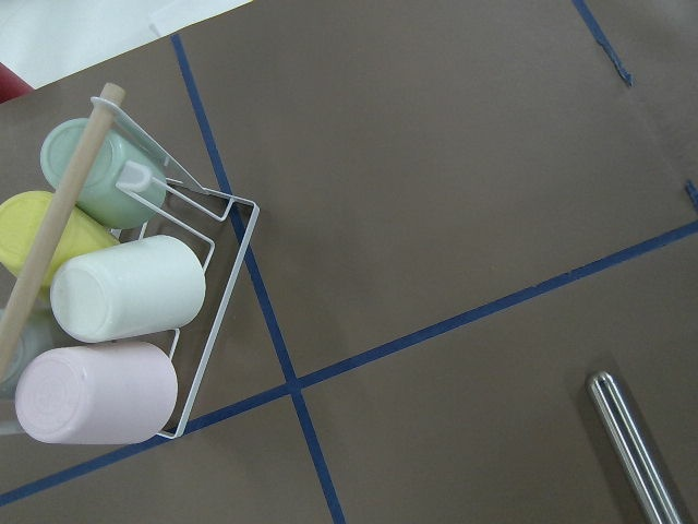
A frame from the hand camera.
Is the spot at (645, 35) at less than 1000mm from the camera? Yes.
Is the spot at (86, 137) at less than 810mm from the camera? Yes.
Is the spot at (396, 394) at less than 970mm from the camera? Yes.
